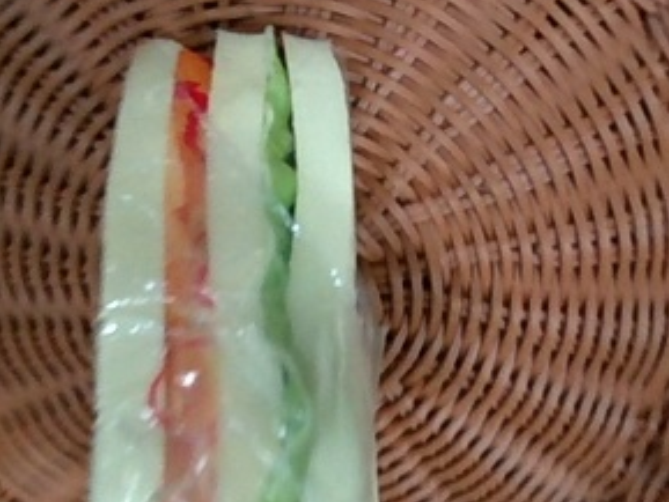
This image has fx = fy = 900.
Input: For my depth test, please say which of point <350, 72> and point <362, 412> is the farther object.
Output: Point <350, 72>.
Input: Give me the difference in range between point <644, 329> and point <271, 52>, the first being farther.
Output: About 44 millimeters.
Input: From where this photo was taken, how far away is point <82, 389>?
Output: About 251 millimeters.
Input: distance camera point <241, 10>
Output: About 222 millimeters.
Input: What distance separates point <271, 52> from point <362, 412>?
Output: About 79 millimeters.
Input: Please tell me the depth of point <651, 445> as seen from the camera.
Output: About 240 millimeters.
Input: In the actual world, point <241, 10> is how far from point <644, 329>?
Output: About 134 millimeters.
